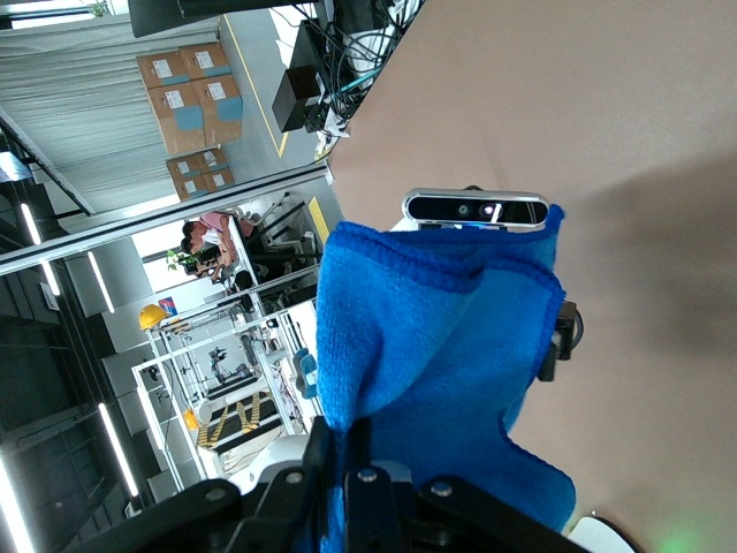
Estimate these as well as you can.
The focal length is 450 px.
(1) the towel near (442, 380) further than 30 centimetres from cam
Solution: No.
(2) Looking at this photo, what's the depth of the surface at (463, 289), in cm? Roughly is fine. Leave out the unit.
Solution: 14
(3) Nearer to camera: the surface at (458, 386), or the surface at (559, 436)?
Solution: surface at (458, 386)
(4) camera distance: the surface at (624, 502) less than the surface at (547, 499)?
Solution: No.
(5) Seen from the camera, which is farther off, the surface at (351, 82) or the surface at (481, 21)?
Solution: surface at (351, 82)
